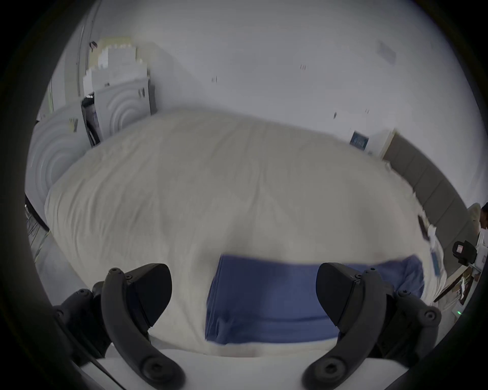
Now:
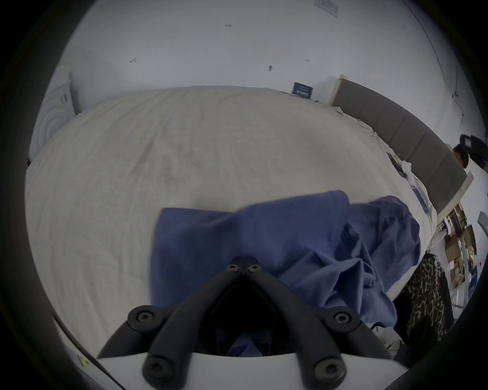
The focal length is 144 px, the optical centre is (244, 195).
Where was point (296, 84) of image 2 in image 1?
[355, 133]
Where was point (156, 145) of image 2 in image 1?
[262, 190]
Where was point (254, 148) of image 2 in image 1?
[324, 209]
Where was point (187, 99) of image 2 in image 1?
[271, 142]
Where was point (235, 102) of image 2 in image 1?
[309, 156]
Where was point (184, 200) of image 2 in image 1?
[287, 238]
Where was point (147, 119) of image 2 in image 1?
[245, 157]
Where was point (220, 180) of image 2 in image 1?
[305, 230]
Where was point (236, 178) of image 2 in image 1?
[313, 229]
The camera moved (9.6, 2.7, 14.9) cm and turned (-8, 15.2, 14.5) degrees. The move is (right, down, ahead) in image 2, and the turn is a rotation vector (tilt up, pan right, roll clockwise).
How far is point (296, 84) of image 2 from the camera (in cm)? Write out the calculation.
In image 1: (355, 133)
Lens distortion: too large to triangulate
Depth by eye ≈ 86.2 cm
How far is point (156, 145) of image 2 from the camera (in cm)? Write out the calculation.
In image 1: (262, 190)
Lens distortion: too large to triangulate
Depth by eye ≈ 21.8 cm
